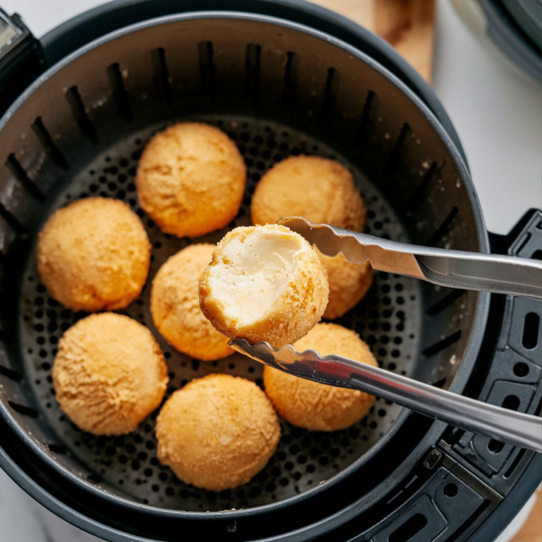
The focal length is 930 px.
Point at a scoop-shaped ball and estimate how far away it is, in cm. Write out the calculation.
Position in the image: (263, 285)
Opposite edges: (200, 279), (328, 292)
Size in pixels = sqrt((328 - 200)^2 + (292 - 279)^2) = 129 px
Physical size: about 5.1 cm
Distance from the camera = focal length * physical size / size in pixels = 930 * 5.1 / 129 = 36.8 cm
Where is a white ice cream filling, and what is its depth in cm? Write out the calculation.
Position in the image: (255, 273)
Opposite edges: (225, 316), (284, 231)
Size in pixels = sqrt((284 - 225)^2 + (316 - 231)^2) = 103 px
Physical size: about 4.1 cm
Distance from the camera = focal length * physical size / size in pixels = 930 * 4.1 / 103 = 37.0 cm
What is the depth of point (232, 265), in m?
0.38
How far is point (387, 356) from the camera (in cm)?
50.0
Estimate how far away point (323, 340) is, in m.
0.47
